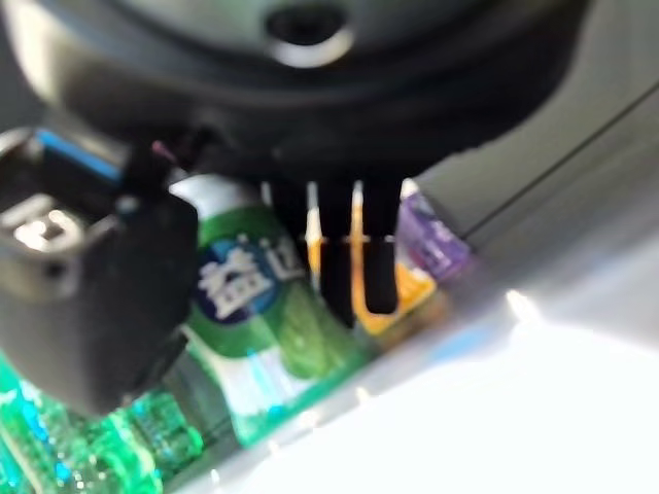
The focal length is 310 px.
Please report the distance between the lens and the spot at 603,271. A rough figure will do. 6 centimeters
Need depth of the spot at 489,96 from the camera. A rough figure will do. 5 centimeters
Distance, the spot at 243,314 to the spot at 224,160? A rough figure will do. 4 centimeters
